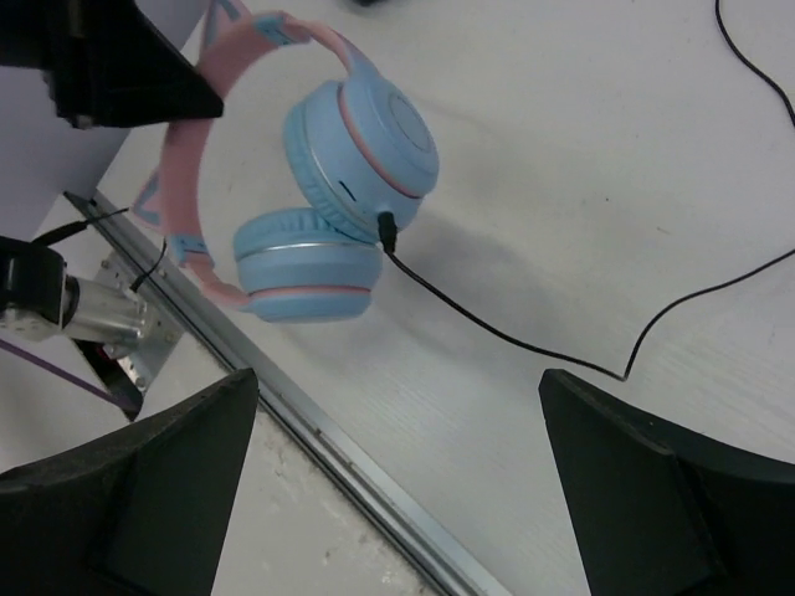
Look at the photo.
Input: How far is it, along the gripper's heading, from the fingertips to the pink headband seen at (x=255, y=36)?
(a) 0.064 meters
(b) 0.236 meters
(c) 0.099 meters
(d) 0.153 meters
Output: (b)
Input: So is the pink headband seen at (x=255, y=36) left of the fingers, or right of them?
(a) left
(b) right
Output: (a)
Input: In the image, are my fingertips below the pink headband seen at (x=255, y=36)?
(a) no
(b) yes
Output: (b)
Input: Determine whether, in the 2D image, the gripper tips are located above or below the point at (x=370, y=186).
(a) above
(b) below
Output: (b)
